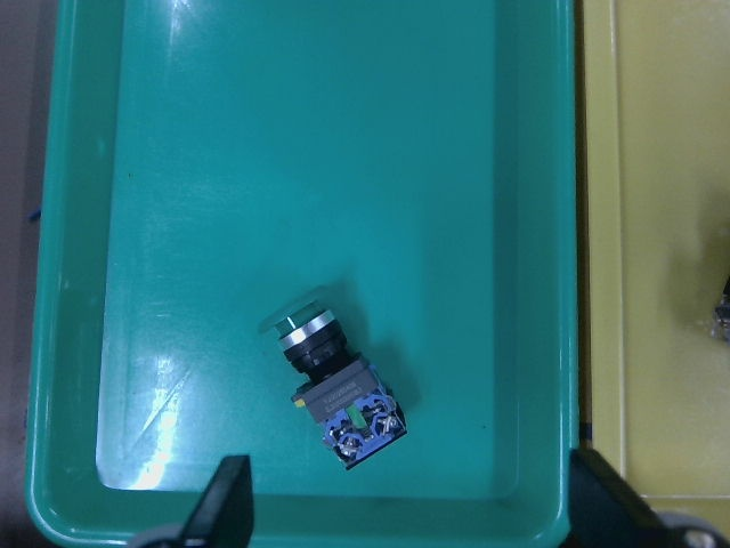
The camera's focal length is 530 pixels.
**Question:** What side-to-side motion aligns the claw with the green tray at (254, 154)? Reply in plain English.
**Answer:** Measured sideways from the fingers, the position of the green tray at (254, 154) is 7.1cm to the left.

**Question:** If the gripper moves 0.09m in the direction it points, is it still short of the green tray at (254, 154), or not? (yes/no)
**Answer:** yes

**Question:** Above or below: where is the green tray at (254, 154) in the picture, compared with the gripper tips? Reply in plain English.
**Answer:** The green tray at (254, 154) appears above the gripper tips in the picture.

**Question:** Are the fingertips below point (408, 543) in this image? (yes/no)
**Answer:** No.

